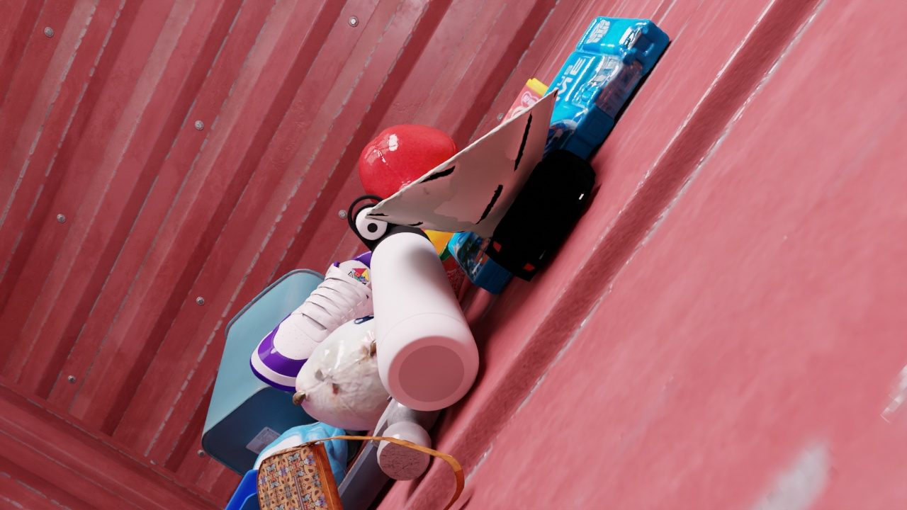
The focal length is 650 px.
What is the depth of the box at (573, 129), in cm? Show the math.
Edge pixels: (643, 19), (468, 279)
Actual size across the view: about 28.4 cm
Size in pixels = sqrt((643 - 468)^2 + (279 - 19)^2) = 313 px
Depth = focal length * actual size / size in pixels = 650 * 28.4 / 313 = 59.0 cm
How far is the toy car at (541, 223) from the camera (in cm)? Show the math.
Edge pixels: (581, 157), (507, 270)
Actual size across the view: about 9.4 cm
Size in pixels = sqrt((581 - 507)^2 + (270 - 157)^2) = 135 px
Depth = focal length * actual size / size in pixels = 650 * 9.4 / 135 = 45.3 cm
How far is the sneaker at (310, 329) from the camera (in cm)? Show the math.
Edge pixels: (371, 253), (257, 377)
Actual size across the view: about 20.2 cm
Size in pixels = sqrt((371 - 257)^2 + (377 - 253)^2) = 168 px
Depth = focal length * actual size / size in pixels = 650 * 20.2 / 168 = 78.2 cm
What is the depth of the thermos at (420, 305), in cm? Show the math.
Edge pixels: (373, 204), (414, 409)
Actual size across the view: about 16.9 cm
Size in pixels = sqrt((414 - 373)^2 + (409 - 204)^2) = 209 px
Depth = focal length * actual size / size in pixels = 650 * 16.9 / 209 = 52.6 cm
